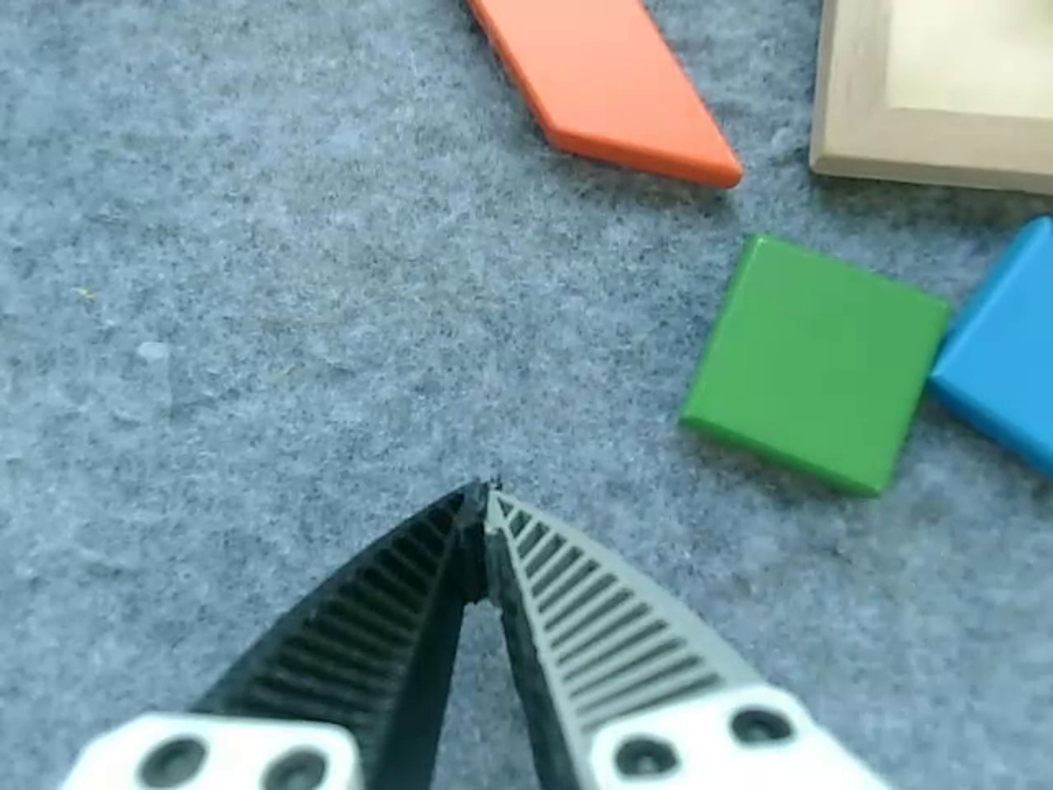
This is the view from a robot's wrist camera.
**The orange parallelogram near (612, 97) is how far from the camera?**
Roughly 13.1 cm from the viewpoint.

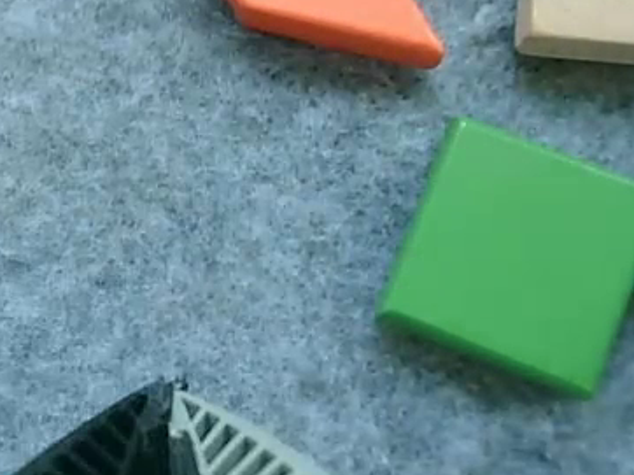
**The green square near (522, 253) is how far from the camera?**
Roughly 12.4 cm from the viewpoint.

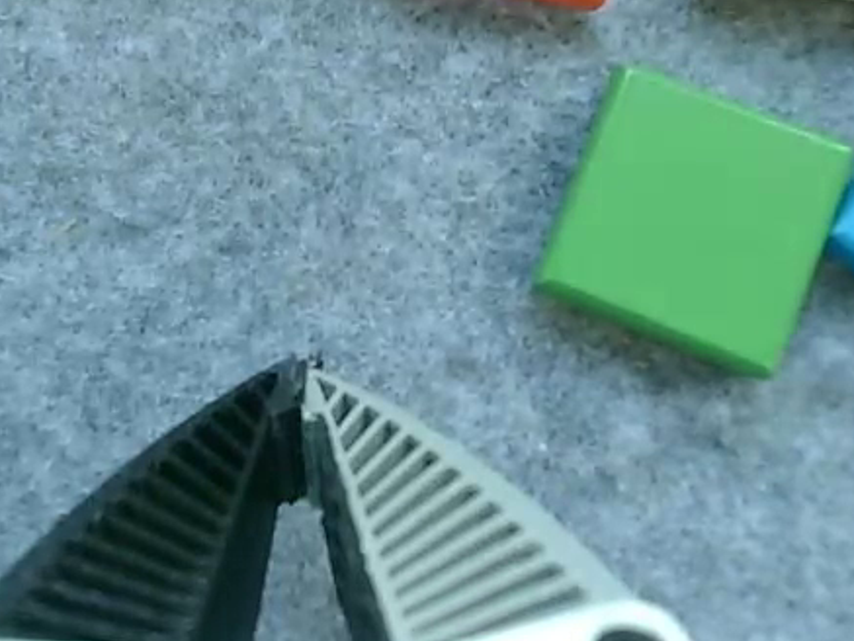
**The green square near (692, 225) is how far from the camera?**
Roughly 12.4 cm from the viewpoint.

